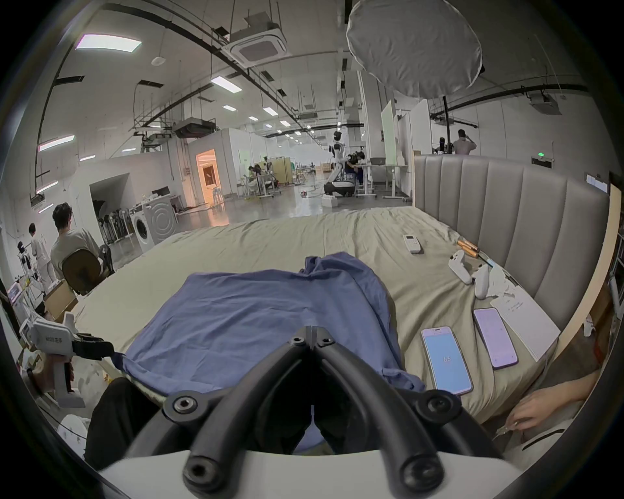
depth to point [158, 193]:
216.6 inches.
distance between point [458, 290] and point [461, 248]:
10.9 inches.
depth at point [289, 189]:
252.7 inches.
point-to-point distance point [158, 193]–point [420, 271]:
336.5 inches.
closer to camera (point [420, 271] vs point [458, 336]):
Point [458, 336].
